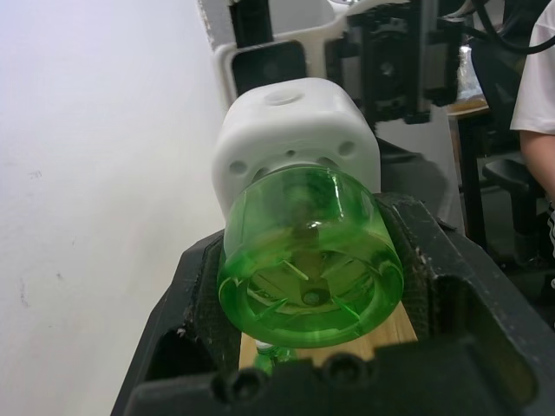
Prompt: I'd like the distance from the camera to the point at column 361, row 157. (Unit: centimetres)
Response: 10.1 cm

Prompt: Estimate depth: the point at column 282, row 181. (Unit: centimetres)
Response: 8.4 cm

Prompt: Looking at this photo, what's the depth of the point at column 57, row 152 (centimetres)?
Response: 33.9 cm

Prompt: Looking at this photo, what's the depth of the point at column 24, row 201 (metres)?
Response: 0.300 m

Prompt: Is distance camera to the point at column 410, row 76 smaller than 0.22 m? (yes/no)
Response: Yes

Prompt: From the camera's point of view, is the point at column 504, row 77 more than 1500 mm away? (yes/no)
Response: No

